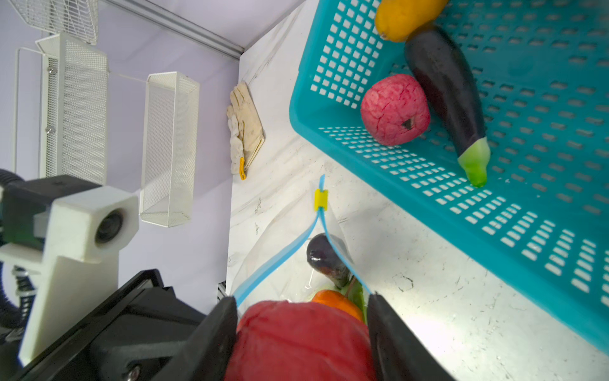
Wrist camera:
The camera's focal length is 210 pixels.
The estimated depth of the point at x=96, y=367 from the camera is 112 millimetres.
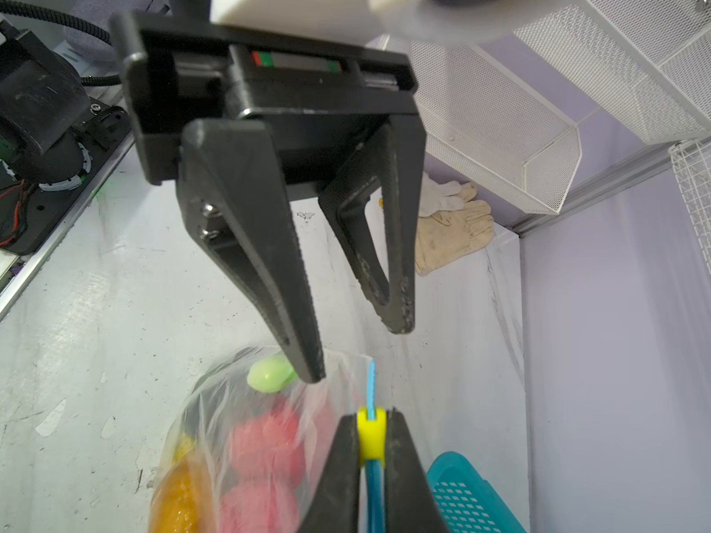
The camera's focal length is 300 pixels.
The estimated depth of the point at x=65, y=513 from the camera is 285 millimetres.
